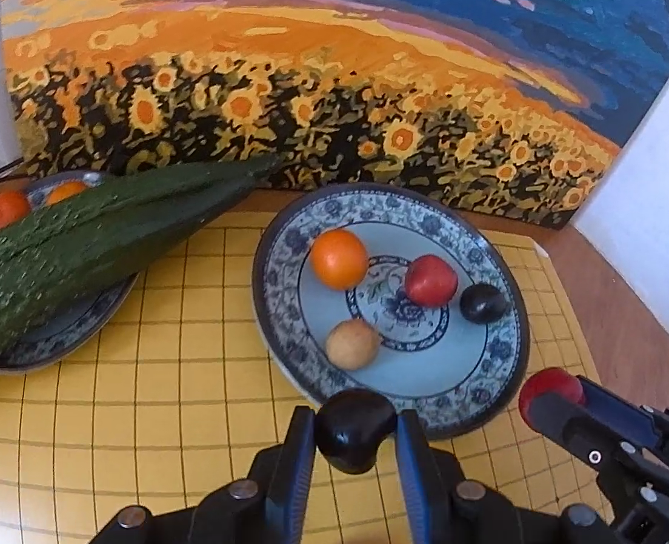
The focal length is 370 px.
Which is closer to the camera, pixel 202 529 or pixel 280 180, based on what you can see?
pixel 202 529

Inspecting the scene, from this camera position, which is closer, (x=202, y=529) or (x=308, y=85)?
(x=202, y=529)

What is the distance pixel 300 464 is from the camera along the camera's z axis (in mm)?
86

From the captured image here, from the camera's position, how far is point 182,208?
17.9cm

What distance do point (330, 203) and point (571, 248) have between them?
10.58 inches

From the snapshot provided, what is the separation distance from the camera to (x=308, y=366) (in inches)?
7.04

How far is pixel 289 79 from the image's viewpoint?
20.5 centimetres

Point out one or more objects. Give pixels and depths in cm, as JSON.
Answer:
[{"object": "long green bitter gourd", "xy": [65, 255], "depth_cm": 13.9}, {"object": "blue patterned plate", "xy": [283, 249], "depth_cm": 21.7}, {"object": "tan fruit", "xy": [352, 341], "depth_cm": 17.5}, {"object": "dark plum", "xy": [356, 434], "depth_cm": 10.4}]

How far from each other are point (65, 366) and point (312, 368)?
0.136 m

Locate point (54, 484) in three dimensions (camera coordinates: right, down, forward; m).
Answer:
(-0.139, 0.095, 0.119)

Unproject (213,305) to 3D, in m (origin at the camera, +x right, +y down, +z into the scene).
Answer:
(-0.067, 0.017, 0.198)

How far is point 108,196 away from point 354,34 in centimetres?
16.2

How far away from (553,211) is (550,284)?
0.291 feet

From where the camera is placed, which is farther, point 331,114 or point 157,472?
point 331,114

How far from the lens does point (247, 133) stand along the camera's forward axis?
22.9 centimetres

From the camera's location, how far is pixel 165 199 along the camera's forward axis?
0.587ft

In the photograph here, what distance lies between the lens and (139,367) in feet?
0.548

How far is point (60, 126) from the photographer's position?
0.185m
